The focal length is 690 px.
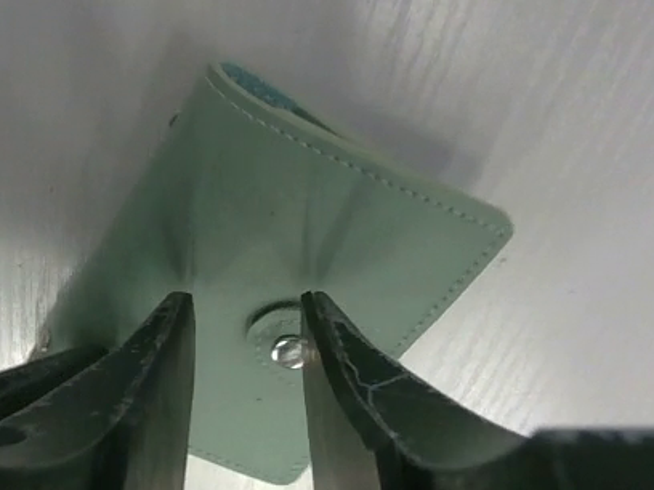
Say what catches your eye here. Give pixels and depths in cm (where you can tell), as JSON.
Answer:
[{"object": "card holder", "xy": [331, 208], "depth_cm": 14.6}, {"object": "snap stud", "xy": [287, 353]}]

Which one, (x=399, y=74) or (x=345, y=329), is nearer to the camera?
(x=345, y=329)

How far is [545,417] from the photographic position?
212 millimetres

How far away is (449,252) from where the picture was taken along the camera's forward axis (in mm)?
154

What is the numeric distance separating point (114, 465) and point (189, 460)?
0.16m

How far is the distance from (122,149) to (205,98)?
31mm

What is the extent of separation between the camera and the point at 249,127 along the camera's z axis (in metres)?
0.14

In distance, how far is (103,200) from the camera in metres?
0.16

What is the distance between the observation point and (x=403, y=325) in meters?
0.17

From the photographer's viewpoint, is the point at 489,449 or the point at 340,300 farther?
the point at 340,300

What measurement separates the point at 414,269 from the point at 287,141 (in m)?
0.04

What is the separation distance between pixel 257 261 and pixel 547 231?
0.236 feet

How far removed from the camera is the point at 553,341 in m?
0.20

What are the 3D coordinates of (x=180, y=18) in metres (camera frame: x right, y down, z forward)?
(-0.030, -0.047, 0.139)

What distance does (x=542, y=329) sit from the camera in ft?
0.63

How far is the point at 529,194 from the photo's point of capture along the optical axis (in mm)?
168

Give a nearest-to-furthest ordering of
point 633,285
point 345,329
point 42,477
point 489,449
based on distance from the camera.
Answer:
point 42,477
point 489,449
point 345,329
point 633,285

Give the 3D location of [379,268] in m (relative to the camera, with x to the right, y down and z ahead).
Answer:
(0.011, 0.005, 0.155)
